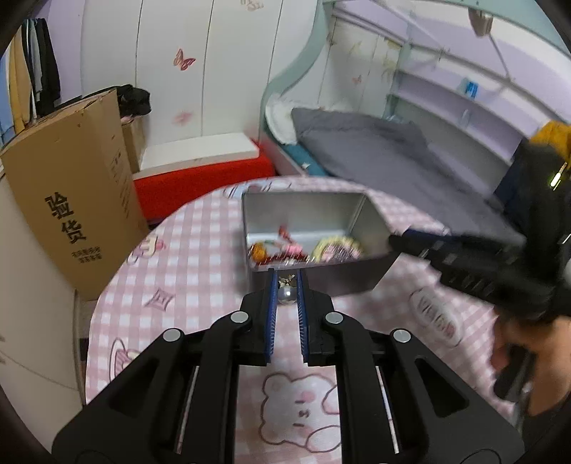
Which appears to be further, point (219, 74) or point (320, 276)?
point (219, 74)

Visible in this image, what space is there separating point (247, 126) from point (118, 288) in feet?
4.372

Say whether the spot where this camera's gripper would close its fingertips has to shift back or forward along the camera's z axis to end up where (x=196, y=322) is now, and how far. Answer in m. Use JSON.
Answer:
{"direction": "forward", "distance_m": 0.041}

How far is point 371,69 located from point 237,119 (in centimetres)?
110.8

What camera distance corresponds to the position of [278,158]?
119.8cm

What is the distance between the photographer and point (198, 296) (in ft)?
0.630

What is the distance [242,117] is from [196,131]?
0.303 m

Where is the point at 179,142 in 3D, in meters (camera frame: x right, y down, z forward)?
(-0.632, -0.457, 1.134)

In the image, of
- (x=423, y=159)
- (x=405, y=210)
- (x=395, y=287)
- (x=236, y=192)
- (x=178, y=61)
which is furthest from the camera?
(x=423, y=159)

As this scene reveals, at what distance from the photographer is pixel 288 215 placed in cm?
24.8

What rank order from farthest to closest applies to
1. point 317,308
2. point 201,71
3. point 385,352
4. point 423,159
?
point 423,159
point 201,71
point 317,308
point 385,352

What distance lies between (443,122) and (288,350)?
1.828m

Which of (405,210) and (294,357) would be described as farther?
(405,210)

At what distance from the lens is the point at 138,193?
89.5cm

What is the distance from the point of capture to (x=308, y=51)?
1.079 metres

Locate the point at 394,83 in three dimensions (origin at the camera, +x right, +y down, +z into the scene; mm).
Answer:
(930, -1184, 1480)

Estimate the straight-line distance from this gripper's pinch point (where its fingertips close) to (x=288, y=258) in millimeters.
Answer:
104

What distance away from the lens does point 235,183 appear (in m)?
1.134

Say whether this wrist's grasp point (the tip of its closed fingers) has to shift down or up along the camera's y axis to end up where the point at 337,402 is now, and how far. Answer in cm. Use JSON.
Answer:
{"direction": "down", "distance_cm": 11.7}

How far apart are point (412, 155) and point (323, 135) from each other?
1.855 ft

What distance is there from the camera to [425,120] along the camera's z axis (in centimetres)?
140.5

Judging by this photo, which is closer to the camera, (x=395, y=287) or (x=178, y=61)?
(x=395, y=287)

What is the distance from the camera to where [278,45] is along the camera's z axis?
1.010m

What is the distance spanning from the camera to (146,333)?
151mm

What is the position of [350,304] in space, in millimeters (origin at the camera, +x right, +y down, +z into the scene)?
(66, 87, 209)

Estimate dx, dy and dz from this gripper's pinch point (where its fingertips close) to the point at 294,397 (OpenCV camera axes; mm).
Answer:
(7, 108, 5)

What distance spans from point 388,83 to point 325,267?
1.959 meters
